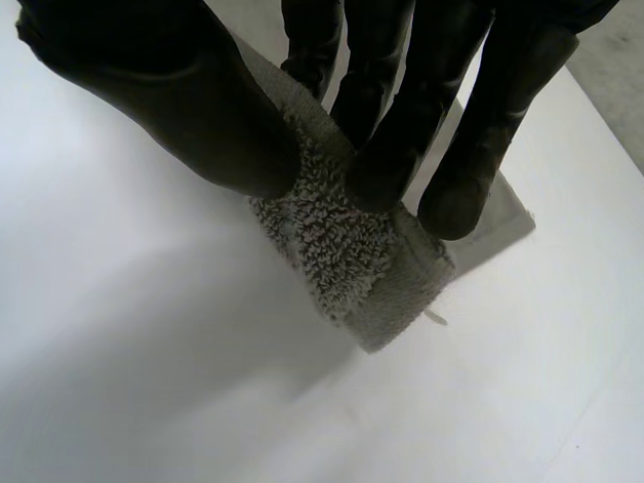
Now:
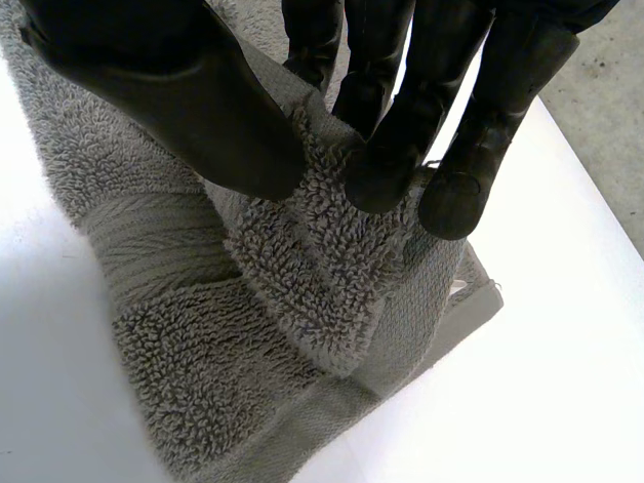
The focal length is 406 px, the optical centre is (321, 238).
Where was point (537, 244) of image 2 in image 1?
[561, 198]
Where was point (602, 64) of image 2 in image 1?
[624, 38]
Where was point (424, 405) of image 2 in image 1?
[481, 298]
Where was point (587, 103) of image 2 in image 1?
[612, 74]
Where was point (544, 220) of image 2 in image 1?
[568, 180]
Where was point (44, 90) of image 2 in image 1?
hidden
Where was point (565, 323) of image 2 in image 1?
[582, 254]
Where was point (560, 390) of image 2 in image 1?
[576, 297]
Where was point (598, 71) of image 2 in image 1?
[620, 45]
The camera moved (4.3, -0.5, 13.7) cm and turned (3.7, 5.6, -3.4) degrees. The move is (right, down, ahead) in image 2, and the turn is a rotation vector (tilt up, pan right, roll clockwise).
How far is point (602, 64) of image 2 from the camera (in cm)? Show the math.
Same point in image 1: (624, 38)
Lens distortion: small
Without the rotation = (624, 38) rotated by (-3.7, -5.6, 3.4) degrees = (569, 96)
Disparity in x = 569 − 602 = -33 px
Pixels from centre = 569 − 321 = 248 px
Depth = (focal length × move right − pixels from centre × move ahead) ÷ disparity = (406 × 4.3 − 248 × 13.7) ÷ (-33) = (1745.8 − 3397.6) ÷ (-33) = -1651.8 ÷ (-33) = 50.1 cm
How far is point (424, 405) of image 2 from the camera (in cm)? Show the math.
Same point in image 1: (481, 298)
Lens distortion: small
Without the rotation = (481, 298) rotated by (-3.7, -5.6, 3.4) degrees = (434, 331)
Disparity in y = 331 − 405 = -74 px
Pixels from centre = 331 − 238 = 93 px
Depth = (focal length × move down − pixels from centre × move ahead) ÷ disparity = (406 × (-0.5) − 93 × 13.7) ÷ (-74) = (-203 − 1274.1) ÷ (-74) = -1477.1 ÷ (-74) = 20.0 cm
